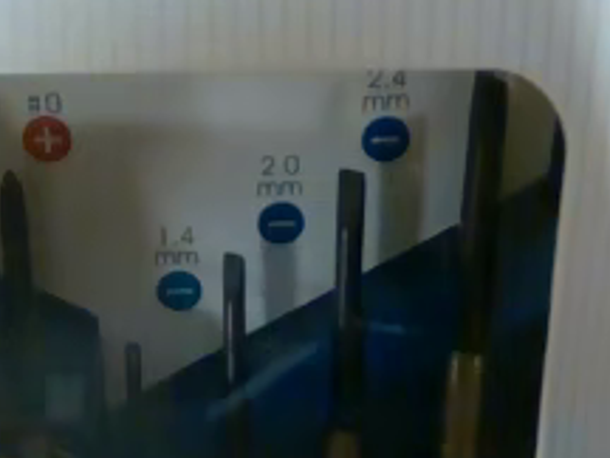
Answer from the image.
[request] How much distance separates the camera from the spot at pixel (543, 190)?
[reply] 6.7 centimeters
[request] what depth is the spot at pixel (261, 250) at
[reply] 7.8 centimeters
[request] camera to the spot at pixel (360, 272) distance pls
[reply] 7.8 centimeters
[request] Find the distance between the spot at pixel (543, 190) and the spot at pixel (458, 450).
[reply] 2.4 centimeters
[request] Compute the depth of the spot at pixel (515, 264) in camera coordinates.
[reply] 7.1 centimeters
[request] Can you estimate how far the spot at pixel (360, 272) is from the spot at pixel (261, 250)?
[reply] 0.8 centimeters
